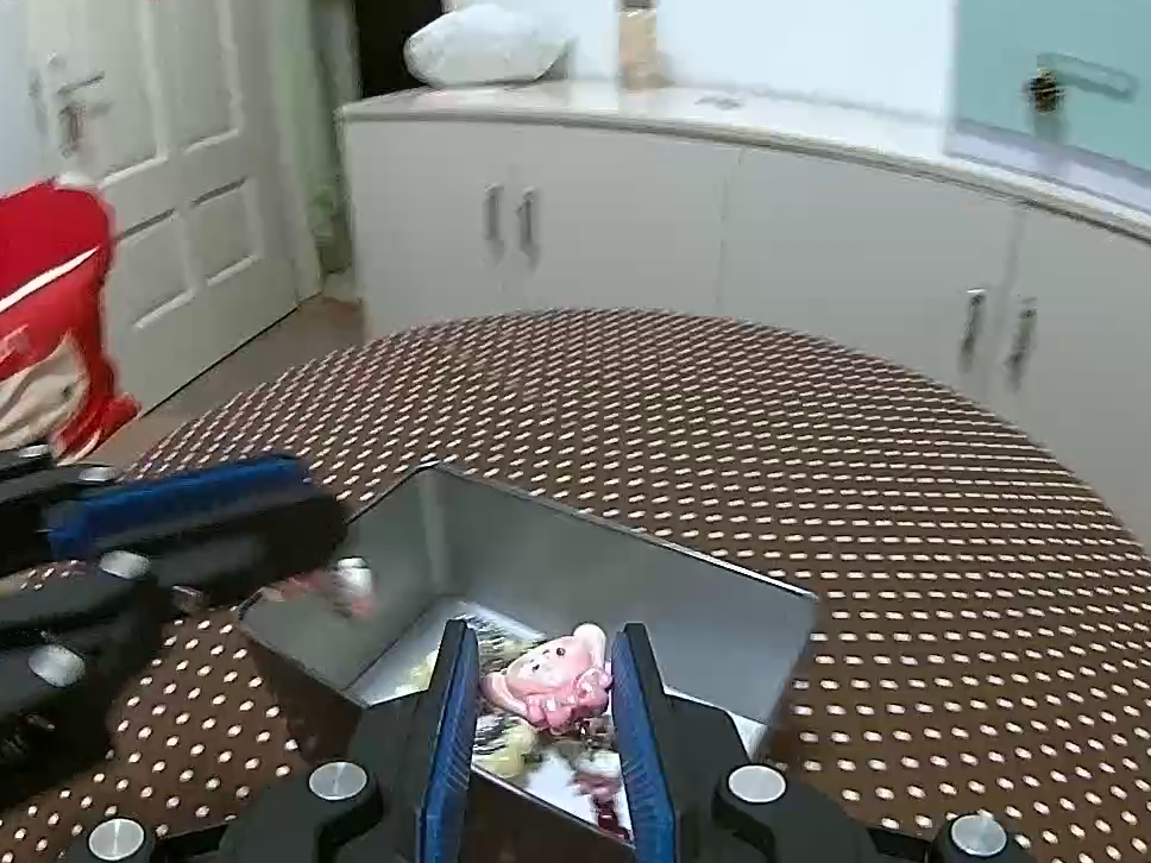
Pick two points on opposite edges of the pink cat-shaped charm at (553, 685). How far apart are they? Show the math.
Physical size ≈ 1.5 cm
Endpoints: (536, 648), (572, 724)
Apparent size = √((572 - 536)² + (724 - 648)²) = 84 px
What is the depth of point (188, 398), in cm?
190.7
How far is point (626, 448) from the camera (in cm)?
37.4
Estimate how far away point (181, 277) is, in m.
1.885
